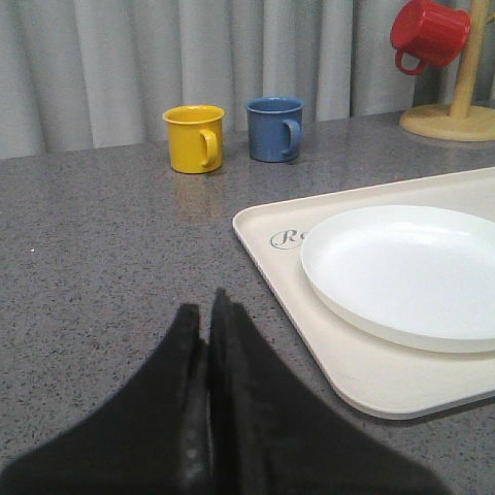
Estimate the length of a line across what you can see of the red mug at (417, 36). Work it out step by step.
Physical span ≈ 9.3 cm
Edges: (392, 28), (460, 50)
Span in the image = √((460 − 392)² + (50 − 28)²) = 71 px
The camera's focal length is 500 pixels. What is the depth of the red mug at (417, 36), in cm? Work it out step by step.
Depth = focal length × physical span ÷ span in the image = 500 × 9.3 ÷ 71 = 65.5 cm
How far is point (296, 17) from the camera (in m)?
0.729
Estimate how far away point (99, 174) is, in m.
0.650
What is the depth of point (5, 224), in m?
0.534
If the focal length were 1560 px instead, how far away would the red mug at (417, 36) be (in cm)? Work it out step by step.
Depth = focal length × physical span ÷ span in the image = 1560 × 9.3 ÷ 71 = 204.3 cm
